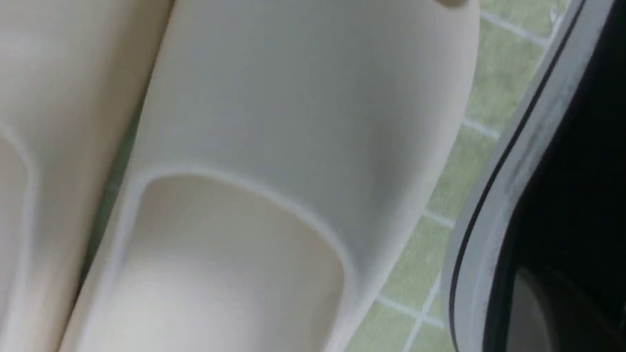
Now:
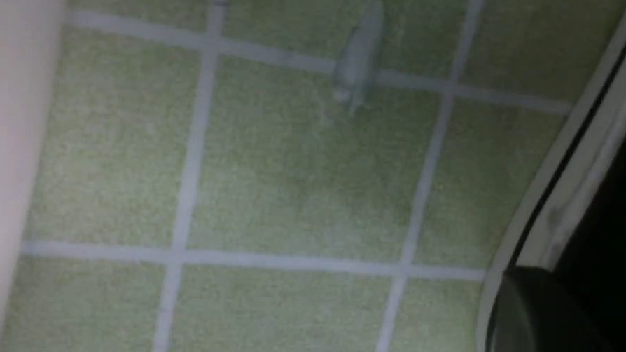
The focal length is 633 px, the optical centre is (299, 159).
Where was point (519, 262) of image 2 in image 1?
on the gripper
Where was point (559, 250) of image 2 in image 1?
moved
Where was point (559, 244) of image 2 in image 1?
moved
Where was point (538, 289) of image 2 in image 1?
on the gripper
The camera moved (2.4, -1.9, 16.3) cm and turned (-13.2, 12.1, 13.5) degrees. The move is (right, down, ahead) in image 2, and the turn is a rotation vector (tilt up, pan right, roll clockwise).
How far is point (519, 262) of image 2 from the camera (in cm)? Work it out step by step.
Same point in image 1: it moves with the camera, so can't triangulate
Depth ≈ 12.6 cm
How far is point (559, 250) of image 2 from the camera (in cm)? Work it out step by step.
Same point in image 1: it moved, so can't triangulate
Depth ≈ 11.7 cm
